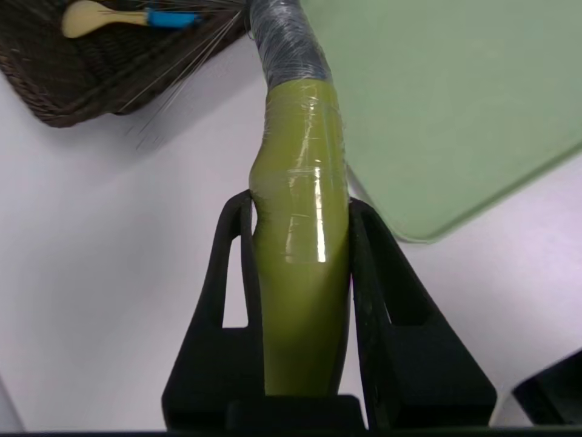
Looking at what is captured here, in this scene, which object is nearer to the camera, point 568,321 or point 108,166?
point 568,321

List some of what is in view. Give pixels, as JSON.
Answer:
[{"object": "yellow spoon", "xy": [93, 15]}]

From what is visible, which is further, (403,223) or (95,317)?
(95,317)

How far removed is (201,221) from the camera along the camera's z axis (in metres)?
0.388

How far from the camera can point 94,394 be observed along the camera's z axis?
384mm

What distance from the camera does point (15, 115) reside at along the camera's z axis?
423mm

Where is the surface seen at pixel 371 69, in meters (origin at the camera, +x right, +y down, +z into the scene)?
(0.077, -0.144, 0.383)

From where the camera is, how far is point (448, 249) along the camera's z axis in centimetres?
36.1

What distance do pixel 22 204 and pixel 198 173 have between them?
204 mm

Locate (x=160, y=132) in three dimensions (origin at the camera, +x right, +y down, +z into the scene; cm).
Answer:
(-13.6, -9.0, 40.2)

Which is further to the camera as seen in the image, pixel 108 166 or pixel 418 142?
pixel 108 166

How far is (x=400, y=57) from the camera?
381 millimetres

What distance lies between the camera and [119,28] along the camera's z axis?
405mm

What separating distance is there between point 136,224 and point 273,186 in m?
0.345

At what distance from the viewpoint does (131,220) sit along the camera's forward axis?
1.300 ft

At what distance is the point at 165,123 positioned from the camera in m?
0.402

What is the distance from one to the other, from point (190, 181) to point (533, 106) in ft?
1.080
